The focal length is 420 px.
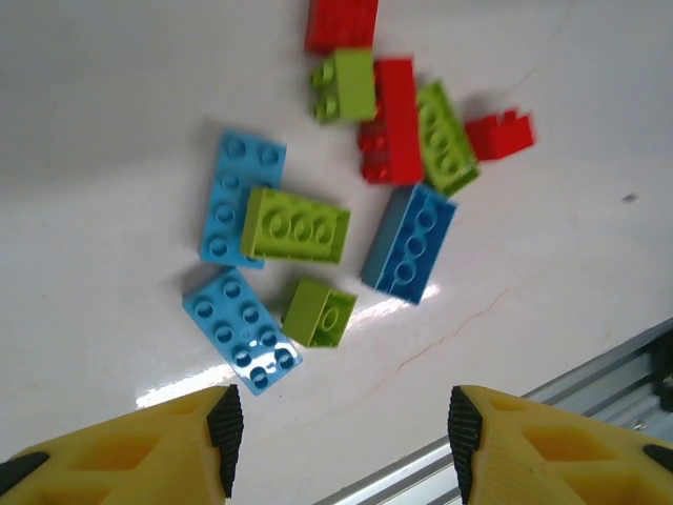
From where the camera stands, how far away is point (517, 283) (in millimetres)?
295

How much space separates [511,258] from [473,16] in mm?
159

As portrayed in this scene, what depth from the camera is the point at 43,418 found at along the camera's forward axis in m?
0.20

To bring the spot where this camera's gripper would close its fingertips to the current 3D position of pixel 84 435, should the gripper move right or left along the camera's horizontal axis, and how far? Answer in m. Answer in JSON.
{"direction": "left", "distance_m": 0.044}

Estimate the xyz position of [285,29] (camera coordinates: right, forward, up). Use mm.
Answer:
(-27, 215, 116)

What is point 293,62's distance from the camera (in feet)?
0.72

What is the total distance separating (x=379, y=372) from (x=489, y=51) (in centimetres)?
21.6

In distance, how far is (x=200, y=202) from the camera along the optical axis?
212 millimetres

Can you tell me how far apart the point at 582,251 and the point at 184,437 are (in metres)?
0.33

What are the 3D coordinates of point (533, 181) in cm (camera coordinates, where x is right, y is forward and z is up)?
(13.7, 28.7, 4.9)

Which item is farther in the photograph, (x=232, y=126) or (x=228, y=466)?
(x=232, y=126)

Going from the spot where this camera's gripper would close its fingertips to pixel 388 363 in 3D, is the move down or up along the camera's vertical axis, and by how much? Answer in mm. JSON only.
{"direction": "down", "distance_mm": 37}

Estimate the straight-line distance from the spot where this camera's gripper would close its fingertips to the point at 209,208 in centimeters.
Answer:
13.2

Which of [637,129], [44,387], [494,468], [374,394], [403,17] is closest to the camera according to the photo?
[494,468]

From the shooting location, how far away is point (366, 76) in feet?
0.66

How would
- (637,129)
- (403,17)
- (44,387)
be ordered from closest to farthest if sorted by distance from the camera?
(44,387)
(403,17)
(637,129)

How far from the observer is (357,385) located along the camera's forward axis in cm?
26.0

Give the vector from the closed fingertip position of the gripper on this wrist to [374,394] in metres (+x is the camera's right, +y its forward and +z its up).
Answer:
(0.023, 0.172, -0.056)

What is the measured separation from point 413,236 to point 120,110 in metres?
0.16

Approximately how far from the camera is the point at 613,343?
0.34m

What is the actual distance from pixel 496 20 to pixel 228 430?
0.28 m

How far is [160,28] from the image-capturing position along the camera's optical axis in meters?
0.20

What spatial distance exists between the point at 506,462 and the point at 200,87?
204 millimetres

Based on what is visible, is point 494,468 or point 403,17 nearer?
point 494,468

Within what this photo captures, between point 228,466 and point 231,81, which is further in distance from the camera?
point 231,81

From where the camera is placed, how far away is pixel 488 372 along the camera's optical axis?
0.30 meters

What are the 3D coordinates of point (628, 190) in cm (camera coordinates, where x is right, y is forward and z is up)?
(22.9, 32.2, 4.8)
